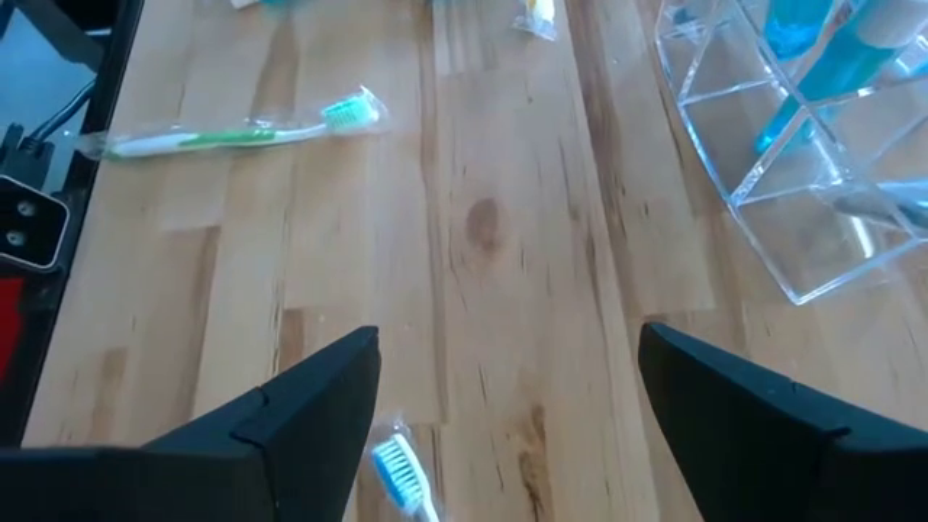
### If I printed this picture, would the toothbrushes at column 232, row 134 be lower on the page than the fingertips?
No.

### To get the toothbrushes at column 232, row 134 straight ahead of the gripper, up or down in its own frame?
Up.

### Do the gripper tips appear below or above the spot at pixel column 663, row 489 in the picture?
Above.

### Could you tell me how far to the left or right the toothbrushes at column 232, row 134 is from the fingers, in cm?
16.2 centimetres to the left.

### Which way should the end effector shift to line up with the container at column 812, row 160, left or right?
Right.

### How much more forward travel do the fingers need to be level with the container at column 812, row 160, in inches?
About 6.0 inches.

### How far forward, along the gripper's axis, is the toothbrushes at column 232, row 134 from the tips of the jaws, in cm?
About 20.5 centimetres.

